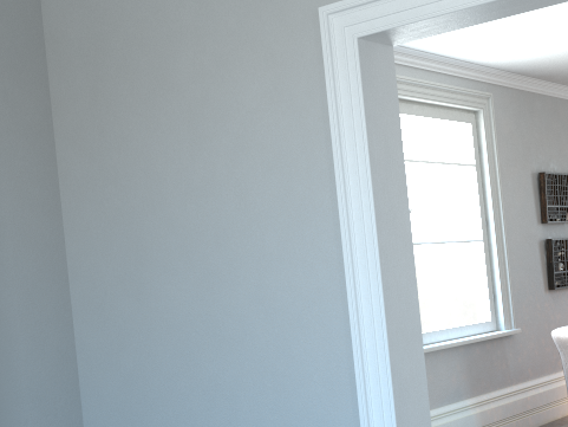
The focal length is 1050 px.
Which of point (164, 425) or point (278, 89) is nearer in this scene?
point (278, 89)

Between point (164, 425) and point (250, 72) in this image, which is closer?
point (250, 72)

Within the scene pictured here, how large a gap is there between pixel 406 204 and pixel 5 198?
1.75 metres

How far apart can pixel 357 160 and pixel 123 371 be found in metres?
1.50

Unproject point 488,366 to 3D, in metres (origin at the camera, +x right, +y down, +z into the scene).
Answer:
(1.47, 1.10, 7.43)

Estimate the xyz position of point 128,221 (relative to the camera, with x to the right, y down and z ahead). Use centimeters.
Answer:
(-64, 4, 444)

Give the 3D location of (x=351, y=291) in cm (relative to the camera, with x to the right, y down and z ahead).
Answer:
(24, 27, 366)

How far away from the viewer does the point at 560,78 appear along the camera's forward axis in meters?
8.49

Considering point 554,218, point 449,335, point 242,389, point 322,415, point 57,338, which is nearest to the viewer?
point 322,415

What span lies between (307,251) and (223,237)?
415mm

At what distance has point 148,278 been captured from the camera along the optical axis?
14.3 feet

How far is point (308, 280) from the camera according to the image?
12.6 feet

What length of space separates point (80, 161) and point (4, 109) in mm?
371

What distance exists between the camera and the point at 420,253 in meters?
28.2

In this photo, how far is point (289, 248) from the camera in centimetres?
389

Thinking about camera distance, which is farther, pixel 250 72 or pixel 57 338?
pixel 57 338

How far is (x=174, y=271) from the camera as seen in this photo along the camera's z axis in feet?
14.0

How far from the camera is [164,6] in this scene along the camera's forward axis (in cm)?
429

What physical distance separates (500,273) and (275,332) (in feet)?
13.5

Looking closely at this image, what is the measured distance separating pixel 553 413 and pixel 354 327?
4.93m

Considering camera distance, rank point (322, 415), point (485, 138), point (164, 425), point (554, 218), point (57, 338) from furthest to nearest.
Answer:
1. point (554, 218)
2. point (485, 138)
3. point (57, 338)
4. point (164, 425)
5. point (322, 415)

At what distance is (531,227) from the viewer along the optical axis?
8226 mm

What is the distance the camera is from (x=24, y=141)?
4.61 meters
